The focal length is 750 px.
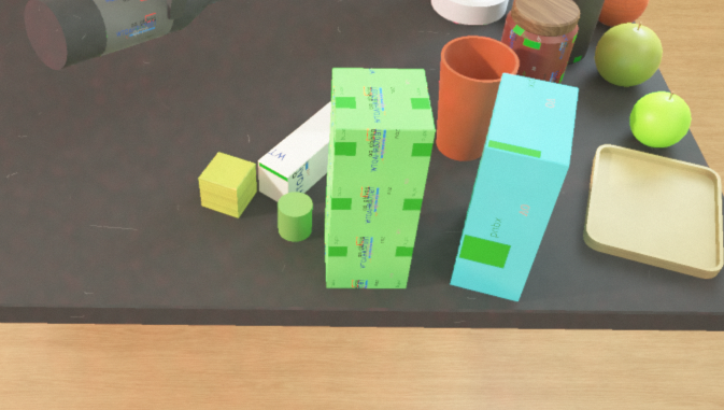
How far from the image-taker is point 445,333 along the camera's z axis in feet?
5.926

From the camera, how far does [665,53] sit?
2.688 meters

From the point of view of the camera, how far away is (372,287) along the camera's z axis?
2.267ft

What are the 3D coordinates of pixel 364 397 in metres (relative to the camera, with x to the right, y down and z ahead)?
(0.005, 0.430, 1.670)

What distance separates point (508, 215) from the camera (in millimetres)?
621

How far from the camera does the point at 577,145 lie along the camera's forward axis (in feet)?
2.791

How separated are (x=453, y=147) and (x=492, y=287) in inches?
7.19

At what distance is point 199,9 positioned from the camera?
72.6 cm

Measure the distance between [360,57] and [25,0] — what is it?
453mm

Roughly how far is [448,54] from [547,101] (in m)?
0.181

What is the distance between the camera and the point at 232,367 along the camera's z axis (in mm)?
1697

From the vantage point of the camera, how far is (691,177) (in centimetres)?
82.3

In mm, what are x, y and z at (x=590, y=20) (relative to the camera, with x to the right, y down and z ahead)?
(270, -218, 911)

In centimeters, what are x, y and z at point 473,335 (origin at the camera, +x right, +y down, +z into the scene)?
(26.8, 31.2, 180.8)

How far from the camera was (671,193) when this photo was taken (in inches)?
31.63

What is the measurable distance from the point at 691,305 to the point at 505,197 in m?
0.234

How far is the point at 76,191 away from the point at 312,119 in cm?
25.1
